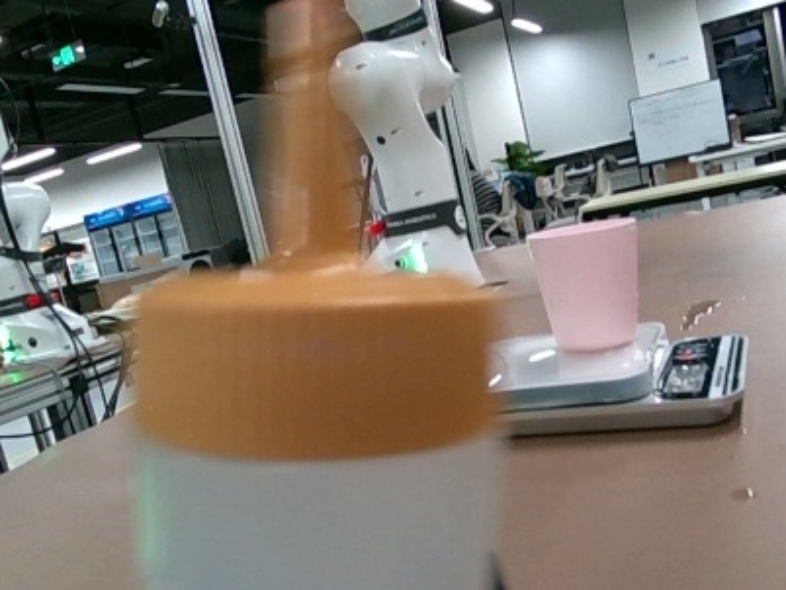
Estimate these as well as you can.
With the camera at the origin and axes x right, y up, z forward, what are the coordinates of the bottle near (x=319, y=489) in cm?
Answer:
(-0.8, -2.1, 9.0)
Give three numbers, x, y, z, in cm: the position of the pink cup relative to the camera, with axes x right, y up, z forward.
Answer:
(13.1, 3.4, 50.4)
